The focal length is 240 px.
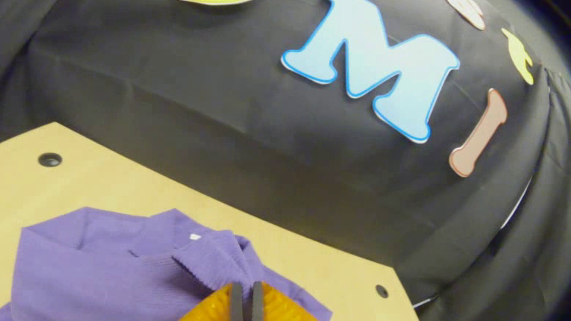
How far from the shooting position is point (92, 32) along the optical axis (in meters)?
0.407

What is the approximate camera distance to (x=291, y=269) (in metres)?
0.451

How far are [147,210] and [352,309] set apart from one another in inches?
19.68

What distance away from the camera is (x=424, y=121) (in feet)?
1.690

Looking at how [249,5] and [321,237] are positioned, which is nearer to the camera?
[249,5]

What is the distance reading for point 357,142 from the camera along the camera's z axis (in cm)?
52.9

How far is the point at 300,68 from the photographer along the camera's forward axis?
47.7 centimetres

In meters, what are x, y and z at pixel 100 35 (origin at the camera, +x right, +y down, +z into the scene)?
(-0.485, -0.428, 0.416)

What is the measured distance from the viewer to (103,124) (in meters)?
0.482

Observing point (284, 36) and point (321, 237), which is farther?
point (321, 237)

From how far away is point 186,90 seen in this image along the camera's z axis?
0.481m

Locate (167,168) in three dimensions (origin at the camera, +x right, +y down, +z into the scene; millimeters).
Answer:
(-288, 19, 526)

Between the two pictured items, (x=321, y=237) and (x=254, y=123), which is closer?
(x=254, y=123)

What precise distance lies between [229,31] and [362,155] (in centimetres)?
44.7

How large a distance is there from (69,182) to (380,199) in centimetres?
72.9

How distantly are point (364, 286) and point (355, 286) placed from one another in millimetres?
43

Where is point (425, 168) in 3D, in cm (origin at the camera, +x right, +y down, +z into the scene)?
(38.6, 1.5, 56.3)

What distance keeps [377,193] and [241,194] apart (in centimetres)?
35.0

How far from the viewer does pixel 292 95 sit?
1.617ft

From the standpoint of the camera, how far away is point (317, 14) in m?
0.449

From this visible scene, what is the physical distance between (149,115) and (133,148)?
106 millimetres
